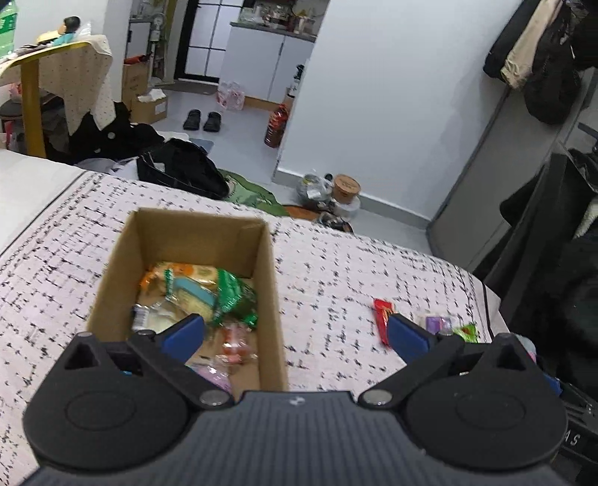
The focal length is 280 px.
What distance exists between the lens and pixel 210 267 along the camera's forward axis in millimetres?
322

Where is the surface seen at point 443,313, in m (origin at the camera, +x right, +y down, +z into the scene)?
(0.228, 0.100, 0.381)

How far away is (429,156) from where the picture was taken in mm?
1218

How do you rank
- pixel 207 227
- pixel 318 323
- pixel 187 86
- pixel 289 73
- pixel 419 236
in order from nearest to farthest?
1. pixel 207 227
2. pixel 318 323
3. pixel 419 236
4. pixel 289 73
5. pixel 187 86

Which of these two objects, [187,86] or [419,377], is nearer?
[419,377]

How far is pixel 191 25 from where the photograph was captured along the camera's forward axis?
206.9 cm

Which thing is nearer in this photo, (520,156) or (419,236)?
(520,156)

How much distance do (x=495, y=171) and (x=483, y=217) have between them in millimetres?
222

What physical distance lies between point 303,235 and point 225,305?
0.198 meters

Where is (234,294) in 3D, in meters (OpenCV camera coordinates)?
(-0.063, 0.046, 0.276)

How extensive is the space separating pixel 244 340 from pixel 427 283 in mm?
307

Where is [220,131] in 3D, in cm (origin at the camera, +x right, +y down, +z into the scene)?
(-51.1, -79.6, 170.6)

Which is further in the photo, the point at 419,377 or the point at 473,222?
the point at 473,222

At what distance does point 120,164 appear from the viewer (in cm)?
97.3

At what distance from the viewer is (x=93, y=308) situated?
170 millimetres

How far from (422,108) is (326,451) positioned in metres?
1.358

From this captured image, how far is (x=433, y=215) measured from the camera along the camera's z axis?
56.79 inches

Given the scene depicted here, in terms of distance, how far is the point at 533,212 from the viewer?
365 mm

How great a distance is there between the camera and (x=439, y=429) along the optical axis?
0.044 m

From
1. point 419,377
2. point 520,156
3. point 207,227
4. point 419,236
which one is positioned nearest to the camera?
point 419,377

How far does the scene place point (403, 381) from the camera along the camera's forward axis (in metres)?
0.065

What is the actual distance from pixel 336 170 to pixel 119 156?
1.087 meters

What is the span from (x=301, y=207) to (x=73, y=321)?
1129 millimetres
